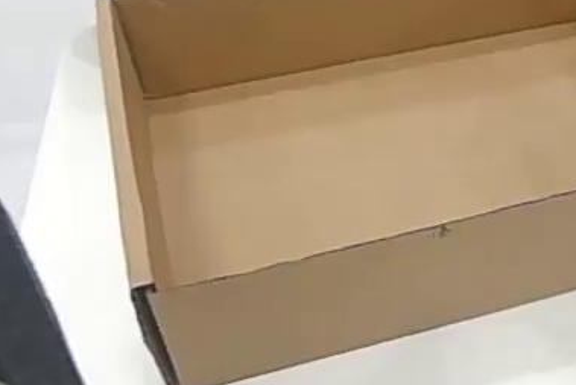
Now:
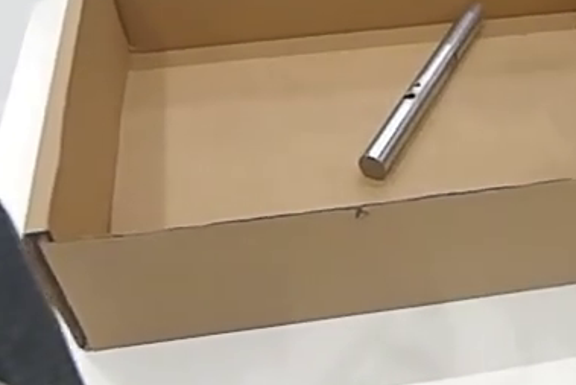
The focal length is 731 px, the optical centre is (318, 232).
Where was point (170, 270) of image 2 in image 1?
[210, 312]
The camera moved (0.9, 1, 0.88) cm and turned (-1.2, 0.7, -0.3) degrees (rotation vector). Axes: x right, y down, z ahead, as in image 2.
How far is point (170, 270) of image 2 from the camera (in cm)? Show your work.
Match in image 1: (210, 312)
Lens distortion: small
Corrected for the turn = (210, 312) rotated by (1.2, -0.7, 0.3) degrees = (201, 296)
Parallax in x = 201 − 170 = 31 px
Pixels from centre = 201 − 318 = -117 px
Depth = (focal length × move right − pixels from centre × move ahead) / parallax = (731 × 0.9 − (-117) × 0.88) / 31 = (657.9 − (-102.96)) / 31 = 760.86 / 31 = 24.5 cm
